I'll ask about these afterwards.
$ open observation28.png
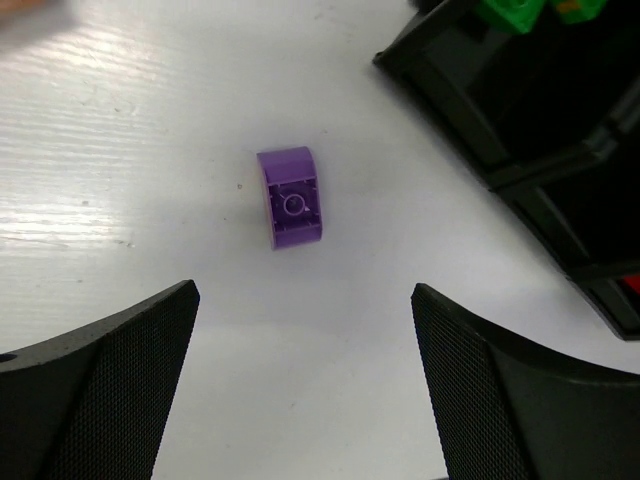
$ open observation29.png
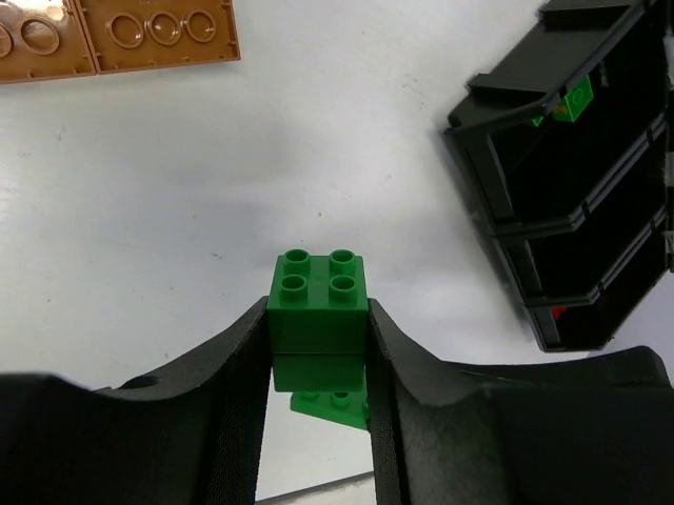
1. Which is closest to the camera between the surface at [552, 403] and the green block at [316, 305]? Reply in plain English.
The surface at [552, 403] and the green block at [316, 305] differ in depth, and the closer of them is the surface at [552, 403].
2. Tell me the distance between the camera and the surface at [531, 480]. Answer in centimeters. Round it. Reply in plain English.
The surface at [531, 480] is at a depth of 3 centimetres.
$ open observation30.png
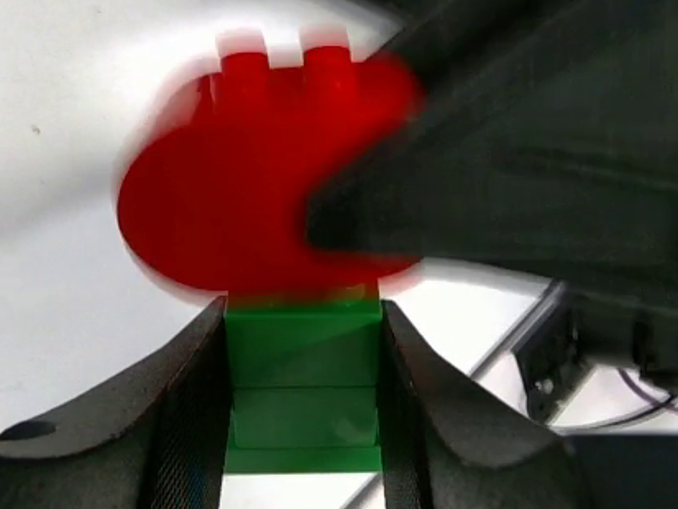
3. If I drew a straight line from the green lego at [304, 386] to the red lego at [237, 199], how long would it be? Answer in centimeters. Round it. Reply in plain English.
A straight line from the green lego at [304, 386] to the red lego at [237, 199] would be 5 centimetres long.
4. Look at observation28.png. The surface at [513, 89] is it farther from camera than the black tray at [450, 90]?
yes
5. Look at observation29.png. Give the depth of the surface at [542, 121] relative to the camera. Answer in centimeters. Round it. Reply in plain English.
The surface at [542, 121] has a depth from the camera of 39 centimetres.
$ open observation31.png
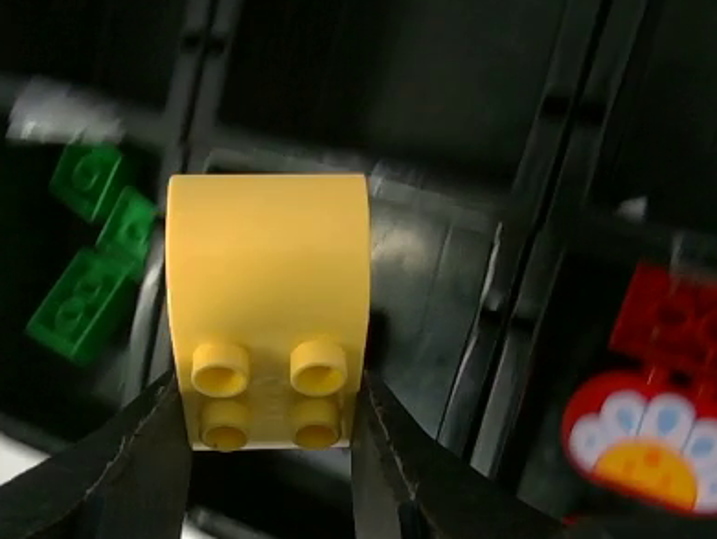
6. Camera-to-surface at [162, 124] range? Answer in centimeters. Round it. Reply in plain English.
The depth of the surface at [162, 124] is 25 centimetres.
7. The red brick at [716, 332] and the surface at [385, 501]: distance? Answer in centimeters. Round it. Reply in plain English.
The segment joining the red brick at [716, 332] and the surface at [385, 501] has a length of 20 centimetres.
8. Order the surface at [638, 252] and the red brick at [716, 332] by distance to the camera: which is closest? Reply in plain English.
Of the surface at [638, 252] and the red brick at [716, 332], the one in front from the camera's view is the surface at [638, 252].
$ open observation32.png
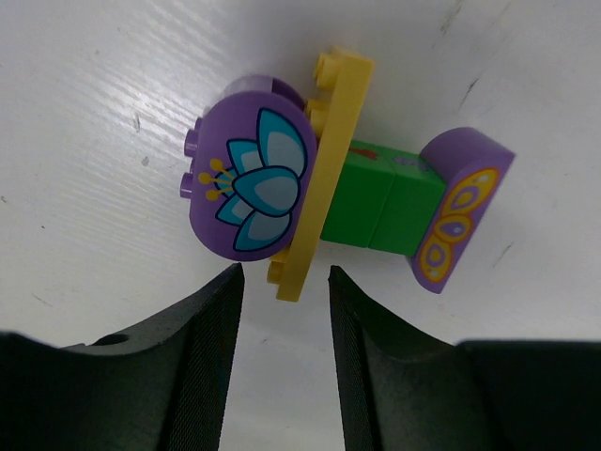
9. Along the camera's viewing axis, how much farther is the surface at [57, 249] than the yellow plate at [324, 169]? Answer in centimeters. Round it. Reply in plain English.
The surface at [57, 249] is farther from the camera than the yellow plate at [324, 169] by 5 centimetres.
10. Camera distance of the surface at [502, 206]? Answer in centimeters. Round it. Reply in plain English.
In this image, the depth of the surface at [502, 206] is roughly 17 centimetres.
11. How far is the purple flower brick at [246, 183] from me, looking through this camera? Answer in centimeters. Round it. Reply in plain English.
The distance from the camera to the purple flower brick at [246, 183] is 13 centimetres.
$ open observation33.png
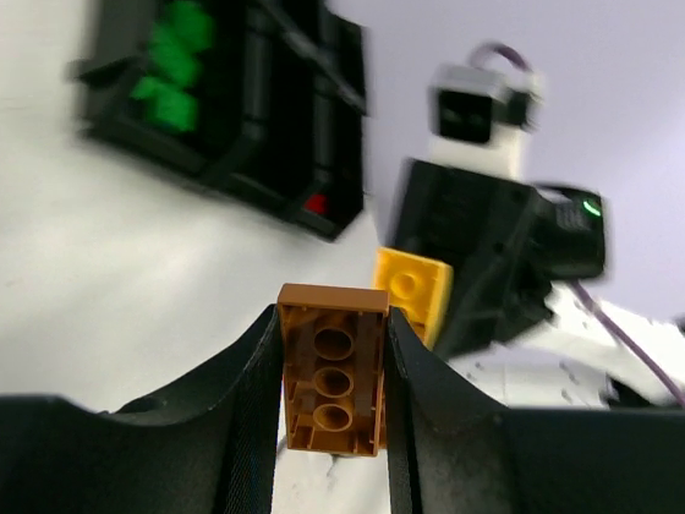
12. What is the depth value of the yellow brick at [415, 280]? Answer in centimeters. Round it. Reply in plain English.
The depth at the yellow brick at [415, 280] is 25 centimetres.
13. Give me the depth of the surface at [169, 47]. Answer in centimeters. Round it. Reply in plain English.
Seen from the camera, the surface at [169, 47] lies at a depth of 40 centimetres.
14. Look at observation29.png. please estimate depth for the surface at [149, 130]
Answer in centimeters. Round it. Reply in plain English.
Along the camera's viewing axis, the surface at [149, 130] is 22 centimetres out.
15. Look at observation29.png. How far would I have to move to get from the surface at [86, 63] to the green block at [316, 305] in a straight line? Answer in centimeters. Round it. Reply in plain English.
Between the surface at [86, 63] and the green block at [316, 305], the distance is 14 centimetres.
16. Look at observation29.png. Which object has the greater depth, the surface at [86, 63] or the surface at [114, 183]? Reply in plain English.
Between the surface at [114, 183] and the surface at [86, 63], the one that lies farther from the camera is the surface at [114, 183].
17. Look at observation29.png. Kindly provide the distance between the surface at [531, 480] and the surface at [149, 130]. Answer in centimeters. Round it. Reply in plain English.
The distance from the surface at [531, 480] to the surface at [149, 130] is 24 centimetres.
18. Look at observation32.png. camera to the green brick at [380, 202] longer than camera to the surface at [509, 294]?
no
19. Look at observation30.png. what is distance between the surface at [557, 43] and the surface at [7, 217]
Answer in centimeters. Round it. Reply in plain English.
The actual distance between the surface at [557, 43] and the surface at [7, 217] is close to 25 centimetres.
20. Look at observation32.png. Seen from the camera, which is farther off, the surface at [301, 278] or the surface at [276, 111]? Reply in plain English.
From the camera's viewpoint, the farther of the surface at [301, 278] and the surface at [276, 111] is the surface at [301, 278].
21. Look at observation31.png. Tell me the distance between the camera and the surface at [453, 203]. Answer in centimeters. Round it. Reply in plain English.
The depth of the surface at [453, 203] is 21 centimetres.
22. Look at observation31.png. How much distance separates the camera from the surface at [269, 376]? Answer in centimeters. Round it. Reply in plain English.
Relative to the camera, the surface at [269, 376] sits at a depth of 13 centimetres.
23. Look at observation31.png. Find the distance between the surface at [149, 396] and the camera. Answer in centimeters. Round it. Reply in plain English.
The surface at [149, 396] appears at a camera distance of 12 centimetres.
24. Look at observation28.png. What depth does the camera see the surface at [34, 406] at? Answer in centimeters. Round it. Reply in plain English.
The photo places the surface at [34, 406] at a depth of 7 centimetres.
